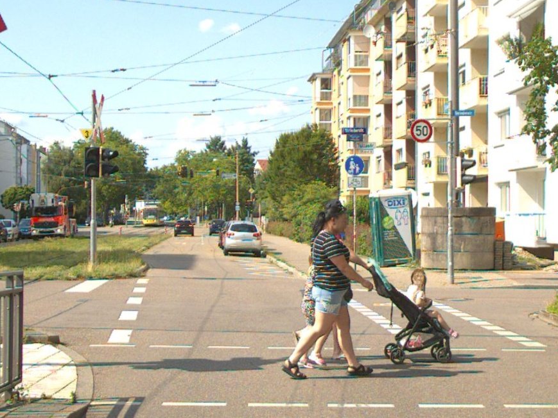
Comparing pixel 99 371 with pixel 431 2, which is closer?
pixel 99 371

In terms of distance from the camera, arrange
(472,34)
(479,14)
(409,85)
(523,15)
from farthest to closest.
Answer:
(409,85), (479,14), (472,34), (523,15)

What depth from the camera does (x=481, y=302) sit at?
19821 mm

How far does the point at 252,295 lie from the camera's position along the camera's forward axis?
21.3m

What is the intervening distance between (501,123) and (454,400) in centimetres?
3504

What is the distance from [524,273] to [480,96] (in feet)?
52.7

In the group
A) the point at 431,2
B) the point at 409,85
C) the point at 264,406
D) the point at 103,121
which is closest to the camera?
the point at 264,406

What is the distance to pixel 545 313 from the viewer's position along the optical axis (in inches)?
652

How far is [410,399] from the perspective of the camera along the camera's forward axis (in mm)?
8670

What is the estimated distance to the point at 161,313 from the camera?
53.8ft

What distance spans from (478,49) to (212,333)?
116ft

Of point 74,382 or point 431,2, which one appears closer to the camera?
point 74,382

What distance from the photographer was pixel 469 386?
925 cm

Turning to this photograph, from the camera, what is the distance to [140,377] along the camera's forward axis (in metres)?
9.84

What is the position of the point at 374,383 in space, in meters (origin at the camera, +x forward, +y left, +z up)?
(9.39, -0.87, -1.51)

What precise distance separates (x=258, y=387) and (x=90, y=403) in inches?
61.0

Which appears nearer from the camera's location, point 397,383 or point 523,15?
point 397,383

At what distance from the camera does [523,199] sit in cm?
3901

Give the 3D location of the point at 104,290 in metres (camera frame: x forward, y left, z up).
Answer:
(21.59, 3.62, -1.63)

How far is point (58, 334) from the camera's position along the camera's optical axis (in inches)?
486

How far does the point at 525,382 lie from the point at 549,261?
80.0 feet

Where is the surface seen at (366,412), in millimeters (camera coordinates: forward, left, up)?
(8018, -676, -1505)

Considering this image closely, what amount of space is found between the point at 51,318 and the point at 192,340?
11.6 feet
